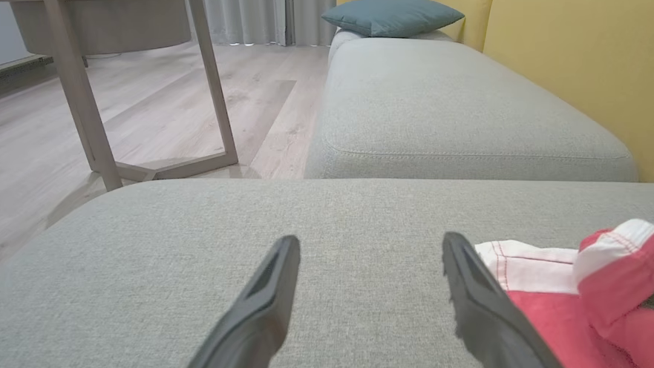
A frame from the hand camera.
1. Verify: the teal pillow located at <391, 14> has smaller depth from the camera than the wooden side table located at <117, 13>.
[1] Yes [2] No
2
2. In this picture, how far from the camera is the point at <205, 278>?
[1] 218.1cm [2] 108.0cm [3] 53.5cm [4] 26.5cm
4
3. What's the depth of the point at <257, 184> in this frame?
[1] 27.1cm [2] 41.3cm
2
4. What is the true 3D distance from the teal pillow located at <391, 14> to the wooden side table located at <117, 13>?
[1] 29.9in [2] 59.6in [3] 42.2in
3
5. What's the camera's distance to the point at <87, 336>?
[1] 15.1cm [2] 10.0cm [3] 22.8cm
3
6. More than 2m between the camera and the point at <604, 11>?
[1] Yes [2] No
2
